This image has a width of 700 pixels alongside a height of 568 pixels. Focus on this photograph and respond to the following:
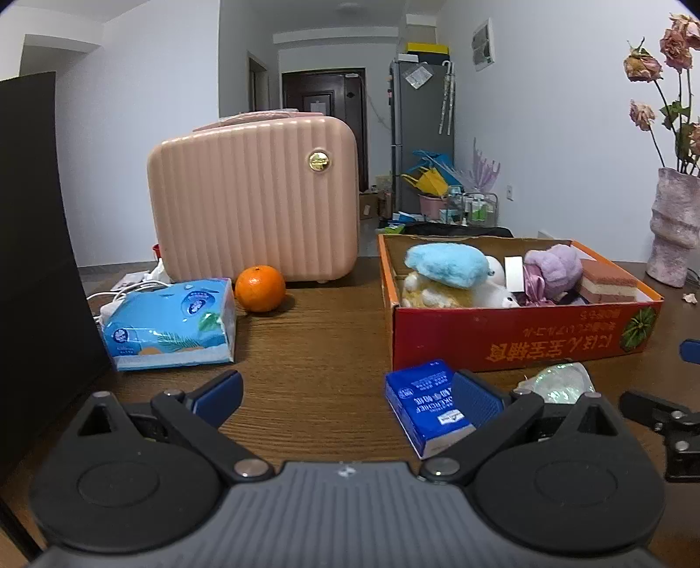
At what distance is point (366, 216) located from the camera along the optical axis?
4153 millimetres

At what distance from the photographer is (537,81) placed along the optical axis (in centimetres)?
116.0

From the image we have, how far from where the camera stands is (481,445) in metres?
0.067

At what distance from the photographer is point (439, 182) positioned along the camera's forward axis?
245.6cm

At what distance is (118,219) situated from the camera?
2.527m

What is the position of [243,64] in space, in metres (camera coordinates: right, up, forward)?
(-1.033, 2.252, 2.544)

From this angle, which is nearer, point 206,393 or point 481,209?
point 206,393

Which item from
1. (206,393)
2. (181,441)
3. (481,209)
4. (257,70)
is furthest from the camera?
(257,70)

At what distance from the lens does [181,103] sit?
6.945 ft

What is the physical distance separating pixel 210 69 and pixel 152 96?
1.908ft

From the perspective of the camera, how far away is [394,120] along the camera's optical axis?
2632 millimetres

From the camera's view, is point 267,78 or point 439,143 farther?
point 267,78

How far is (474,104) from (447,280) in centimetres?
242.6

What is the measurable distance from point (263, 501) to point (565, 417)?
0.087 metres

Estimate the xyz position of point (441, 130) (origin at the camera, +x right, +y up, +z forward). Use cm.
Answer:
(84.5, 147.1, 264.0)

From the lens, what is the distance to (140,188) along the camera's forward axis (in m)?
2.413

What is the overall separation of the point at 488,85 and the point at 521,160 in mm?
709

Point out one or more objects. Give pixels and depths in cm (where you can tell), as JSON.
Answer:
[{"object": "black bag", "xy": [31, 262]}, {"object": "red cardboard box", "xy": [516, 337], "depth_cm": 26.0}, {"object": "purple plush", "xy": [554, 271], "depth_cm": 31.4}, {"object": "large blue tissue pack", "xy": [171, 323], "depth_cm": 28.2}, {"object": "white plush", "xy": [495, 289], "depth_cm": 32.8}, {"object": "iridescent soft pouch", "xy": [560, 382], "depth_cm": 17.9}]
